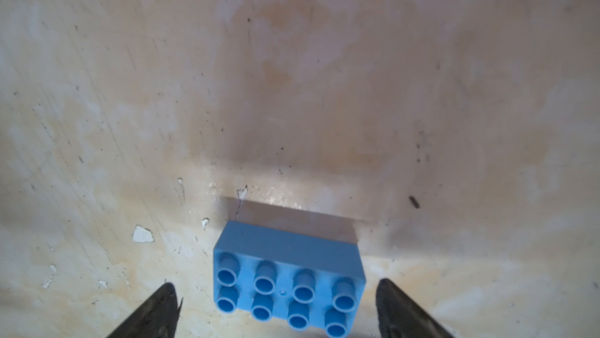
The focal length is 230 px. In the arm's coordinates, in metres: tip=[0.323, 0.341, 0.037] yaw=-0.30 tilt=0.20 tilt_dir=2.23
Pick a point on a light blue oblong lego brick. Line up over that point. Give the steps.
Light blue oblong lego brick: at (288, 281)
Spot straight below the gripper: (277, 291)
Error right in the image: about 0.004 m
Error up in the image: about 0.004 m
Image right, in the arm's axes = (cos(yaw), sin(yaw)) = (cos(-0.30), sin(-0.30)) = (0.955, -0.296)
Image up, in the arm's axes = (-sin(yaw), cos(yaw)) = (0.296, 0.955)
Move = error right * image right + error up * image up = 0.004 * (0.955, -0.296) + 0.004 * (0.296, 0.955) = (0.005, 0.003) m
Goal = tip + move = (0.323, 0.341) + (0.005, 0.003) = (0.328, 0.344) m
Distance to move = sqrt(0.005^2 + 0.003^2) = 0.006 m
Lined up already (within 0.02 m)? 0.006 < 0.02, so yes
